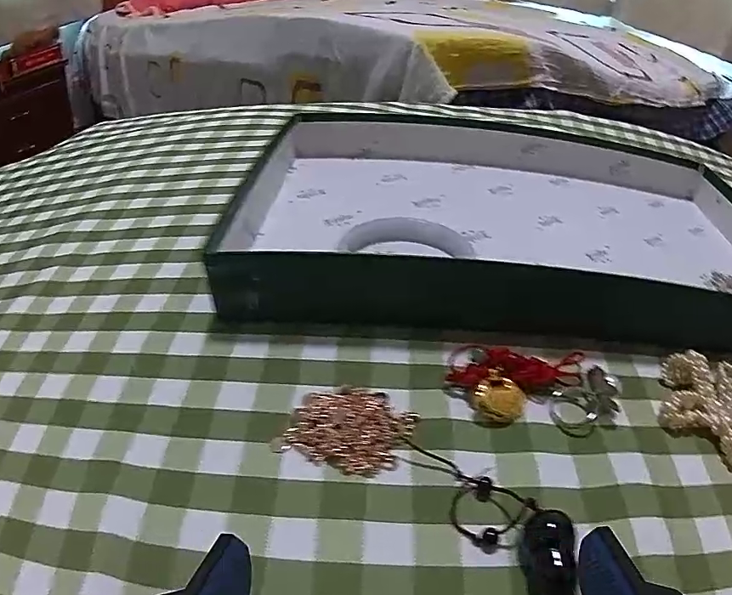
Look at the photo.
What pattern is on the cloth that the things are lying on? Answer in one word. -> Checkered
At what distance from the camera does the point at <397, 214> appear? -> The point at <397, 214> appears at a camera distance of 31 cm.
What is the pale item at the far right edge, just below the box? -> It is a bunch of cream-colored beaded strands.
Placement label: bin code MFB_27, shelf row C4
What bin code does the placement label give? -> The bin code is MFB_27.
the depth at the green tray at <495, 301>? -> The green tray at <495, 301> lies at roughly 21 cm from the camera.
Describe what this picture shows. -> Several pieces of jewelry and an open box with a white inside lie on a cloth, with a covered bed behind them and dark gripper tips at the bottom edge.
